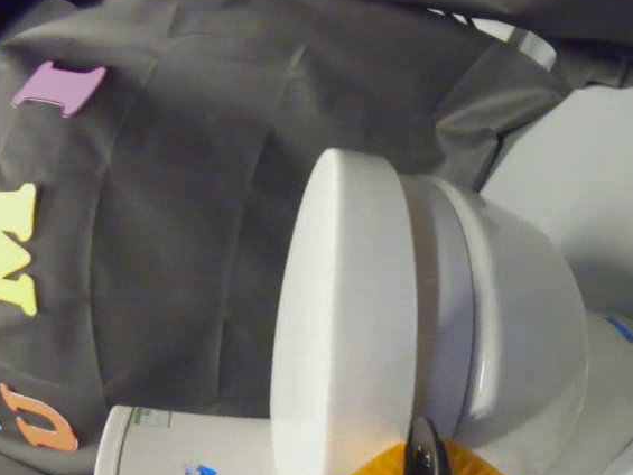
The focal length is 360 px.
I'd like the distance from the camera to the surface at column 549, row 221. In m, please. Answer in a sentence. The estimated depth of the surface at column 549, row 221 from the camera is 0.628m.
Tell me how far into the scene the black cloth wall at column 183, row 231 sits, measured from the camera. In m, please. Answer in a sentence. The camera sees the black cloth wall at column 183, row 231 at a depth of 0.939m.
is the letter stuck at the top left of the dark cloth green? no, the letter at the top left is purple.
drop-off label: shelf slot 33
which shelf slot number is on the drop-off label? slot 33
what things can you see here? there's a dark cloth backdrop, some colourful letter shapes, a big smooth white rounded object, a white boxy piece at the bottom, and an orange and black gripper part.
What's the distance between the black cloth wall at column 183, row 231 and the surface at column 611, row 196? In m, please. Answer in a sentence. Measured point to point, the black cloth wall at column 183, row 231 and the surface at column 611, row 196 are 0.979m apart.
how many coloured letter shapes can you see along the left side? three
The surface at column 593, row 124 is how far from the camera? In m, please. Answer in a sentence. The surface at column 593, row 124 lies at roughly 0.556m from the camera.
